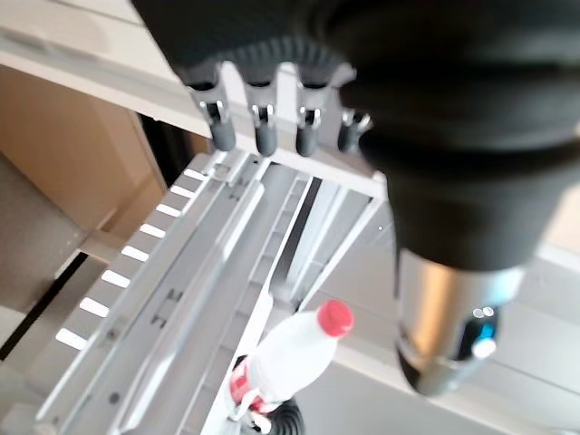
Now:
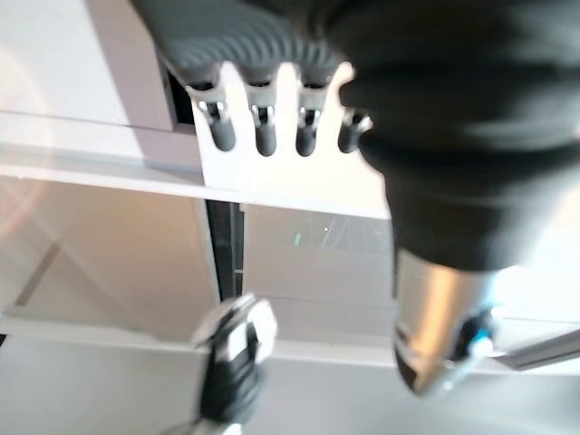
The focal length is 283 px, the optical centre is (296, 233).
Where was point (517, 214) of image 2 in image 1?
on the gripper
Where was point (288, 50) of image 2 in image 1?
on the gripper
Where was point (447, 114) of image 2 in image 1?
on the gripper
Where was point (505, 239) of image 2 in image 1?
on the gripper
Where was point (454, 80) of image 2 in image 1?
on the gripper
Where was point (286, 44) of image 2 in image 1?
on the gripper
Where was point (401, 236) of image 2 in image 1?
on the gripper
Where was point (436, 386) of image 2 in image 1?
on the gripper
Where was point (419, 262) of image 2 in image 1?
on the gripper
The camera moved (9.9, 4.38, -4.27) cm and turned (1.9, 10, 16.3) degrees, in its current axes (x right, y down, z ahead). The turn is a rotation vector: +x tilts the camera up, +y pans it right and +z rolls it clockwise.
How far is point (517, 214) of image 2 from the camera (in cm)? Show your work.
Same point in image 1: it moves with the camera, so can't triangulate
Depth by eye ≈ 5.6 cm
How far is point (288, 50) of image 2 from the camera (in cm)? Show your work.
Same point in image 1: it moves with the camera, so can't triangulate
Depth by eye ≈ 7.4 cm
